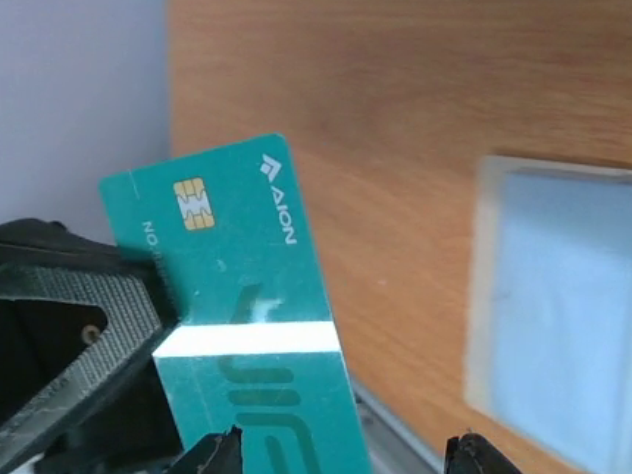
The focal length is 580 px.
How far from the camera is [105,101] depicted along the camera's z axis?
2.091 ft

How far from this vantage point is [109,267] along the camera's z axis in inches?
5.41

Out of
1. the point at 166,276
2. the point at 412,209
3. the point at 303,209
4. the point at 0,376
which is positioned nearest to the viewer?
the point at 303,209

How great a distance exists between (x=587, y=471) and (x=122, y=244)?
6.62 inches

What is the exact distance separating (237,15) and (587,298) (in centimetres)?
32.5

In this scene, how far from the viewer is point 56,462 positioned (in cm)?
36.2

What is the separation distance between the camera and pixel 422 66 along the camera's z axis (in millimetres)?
247

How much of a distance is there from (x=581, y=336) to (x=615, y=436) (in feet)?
0.107

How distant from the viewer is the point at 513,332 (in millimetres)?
211

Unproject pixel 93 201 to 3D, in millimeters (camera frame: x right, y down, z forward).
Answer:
(-252, -40, 668)

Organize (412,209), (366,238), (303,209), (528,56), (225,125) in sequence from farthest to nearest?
(225,125) → (366,238) → (412,209) → (528,56) → (303,209)

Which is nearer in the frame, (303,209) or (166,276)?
(303,209)

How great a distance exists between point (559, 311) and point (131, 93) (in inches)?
22.28

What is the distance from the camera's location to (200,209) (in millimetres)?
127

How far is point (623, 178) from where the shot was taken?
0.170m

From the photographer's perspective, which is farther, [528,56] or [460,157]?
[460,157]

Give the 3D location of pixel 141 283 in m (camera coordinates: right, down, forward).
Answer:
(-0.040, 0.011, 0.133)

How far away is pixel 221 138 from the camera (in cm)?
47.5

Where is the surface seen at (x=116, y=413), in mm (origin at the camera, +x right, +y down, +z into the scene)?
(-126, 112, 367)

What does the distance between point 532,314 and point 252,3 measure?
0.290m

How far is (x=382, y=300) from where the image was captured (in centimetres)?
29.4

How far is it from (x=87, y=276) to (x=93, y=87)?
549 mm

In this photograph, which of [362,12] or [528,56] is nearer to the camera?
[528,56]
